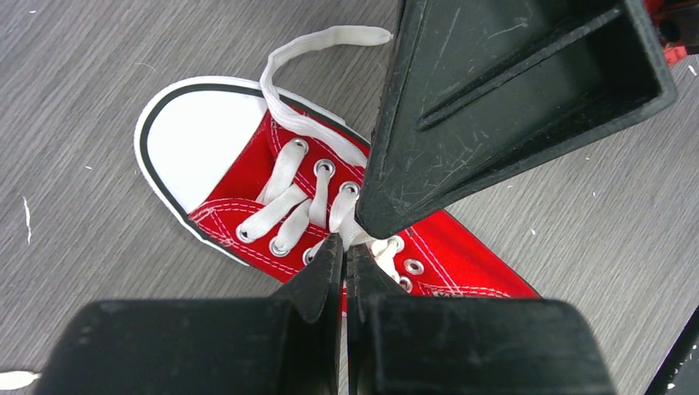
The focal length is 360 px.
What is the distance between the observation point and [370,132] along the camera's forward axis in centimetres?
21.3

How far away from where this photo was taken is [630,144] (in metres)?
0.235

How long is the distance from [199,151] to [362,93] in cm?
10.1

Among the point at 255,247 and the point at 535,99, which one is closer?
the point at 535,99

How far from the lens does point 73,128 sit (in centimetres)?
19.3

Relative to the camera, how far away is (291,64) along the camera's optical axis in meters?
0.208

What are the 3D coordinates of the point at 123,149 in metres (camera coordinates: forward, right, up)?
(0.197, -0.126, 0.027)

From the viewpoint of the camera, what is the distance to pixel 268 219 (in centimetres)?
16.0

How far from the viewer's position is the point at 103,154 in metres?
0.195

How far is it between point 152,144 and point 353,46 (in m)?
0.125

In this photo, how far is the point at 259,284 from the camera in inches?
8.08

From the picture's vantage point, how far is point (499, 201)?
0.734ft

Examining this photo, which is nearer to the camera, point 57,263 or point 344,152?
point 344,152

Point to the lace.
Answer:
(330,36)

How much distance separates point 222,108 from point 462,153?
114 mm

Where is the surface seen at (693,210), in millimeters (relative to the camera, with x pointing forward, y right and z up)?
(241, 236, -8)

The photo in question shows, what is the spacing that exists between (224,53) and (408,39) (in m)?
0.153

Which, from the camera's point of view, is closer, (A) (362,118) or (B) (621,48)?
(B) (621,48)
